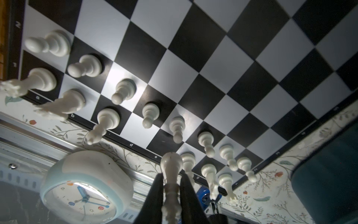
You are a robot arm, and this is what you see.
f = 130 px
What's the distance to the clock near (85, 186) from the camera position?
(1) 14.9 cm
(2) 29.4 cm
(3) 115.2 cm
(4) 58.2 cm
1
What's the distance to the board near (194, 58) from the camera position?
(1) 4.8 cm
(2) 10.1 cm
2
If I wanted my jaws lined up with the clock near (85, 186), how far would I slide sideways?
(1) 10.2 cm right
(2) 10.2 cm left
2
